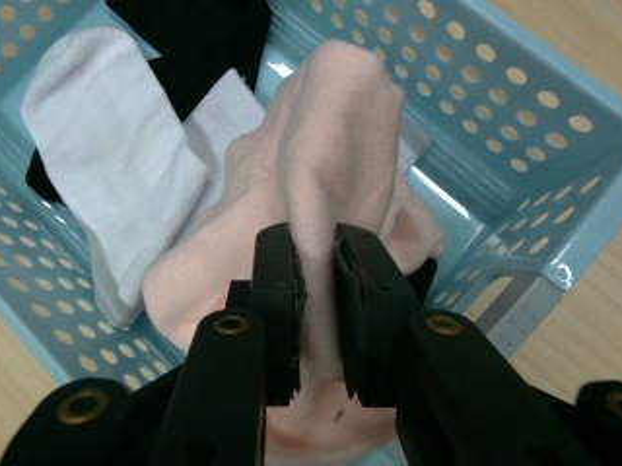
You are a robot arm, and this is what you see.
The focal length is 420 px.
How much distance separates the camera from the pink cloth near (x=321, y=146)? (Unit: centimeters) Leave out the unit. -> 10.8
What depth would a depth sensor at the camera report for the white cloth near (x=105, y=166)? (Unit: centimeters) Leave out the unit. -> 21.9
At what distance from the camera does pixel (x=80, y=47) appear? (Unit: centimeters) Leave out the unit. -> 23.6
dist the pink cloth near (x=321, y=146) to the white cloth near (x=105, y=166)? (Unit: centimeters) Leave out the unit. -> 16.0
